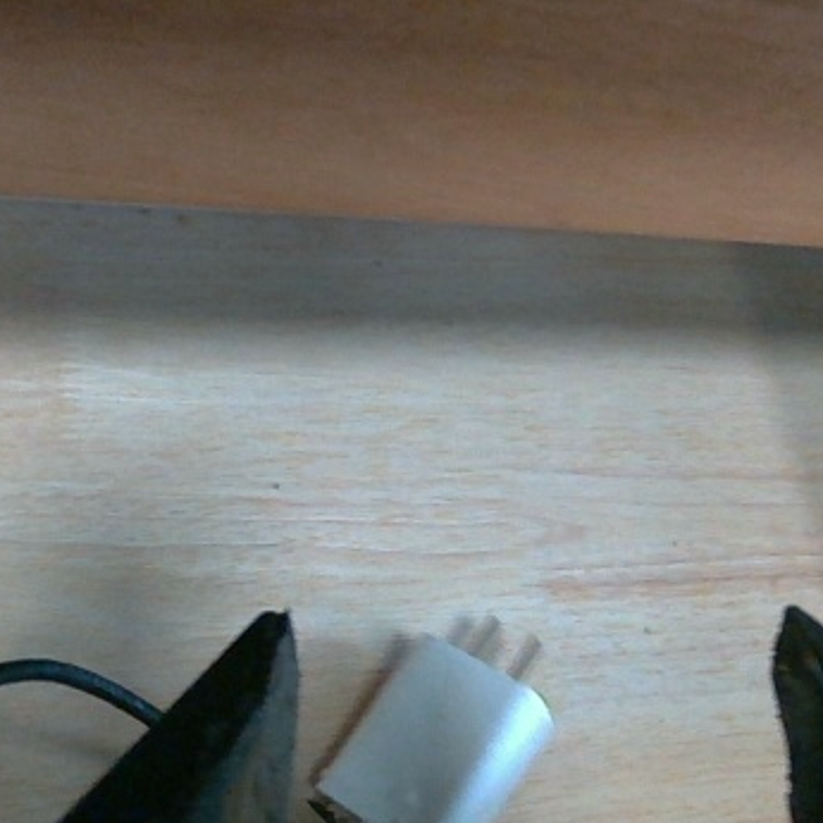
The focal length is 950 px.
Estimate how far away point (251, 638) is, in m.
0.093
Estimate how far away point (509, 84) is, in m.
0.143
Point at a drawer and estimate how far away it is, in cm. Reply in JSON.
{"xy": [623, 444], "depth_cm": 31.7}
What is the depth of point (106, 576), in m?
0.248
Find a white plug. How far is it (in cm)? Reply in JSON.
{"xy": [454, 731], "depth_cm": 24.2}
